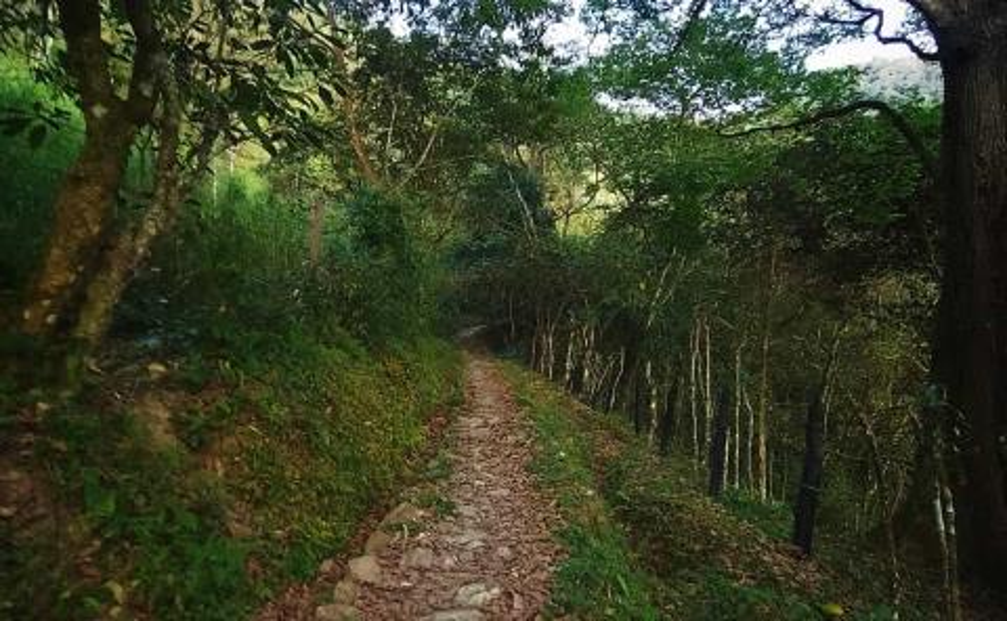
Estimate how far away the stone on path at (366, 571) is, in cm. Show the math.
Endpoints: (348, 569), (381, 569)
Actual span: about 23.2 cm
Apparent span = 381 - 348 = 33 px
Focal length: about 680 px
Distance from the camera = focal length * actual span / apparent span = 680 * 23.2 / 33 = 478.1 cm
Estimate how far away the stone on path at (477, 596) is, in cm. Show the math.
Endpoints: (455, 595), (499, 595)
Actual span: about 29.8 cm
Apparent span = 499 - 455 = 44 px
Distance from the camera = focal length * actual span / apparent span = 680 * 29.8 / 44 = 460.5 cm
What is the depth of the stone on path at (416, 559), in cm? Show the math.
Endpoints: (403, 557), (435, 557)
Actual span: about 23.6 cm
Apparent span = 435 - 403 = 32 px
Distance from the camera = focal length * actual span / apparent span = 680 * 23.6 / 32 = 501.5 cm
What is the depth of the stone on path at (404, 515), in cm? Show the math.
Endpoints: (380, 523), (423, 510)
Actual span: about 37.0 cm
Apparent span = sqrt((423 - 380)^2 + (523 - 510)^2) = 45 px
Distance from the camera = focal length * actual span / apparent span = 680 * 37.0 / 45 = 559.1 cm
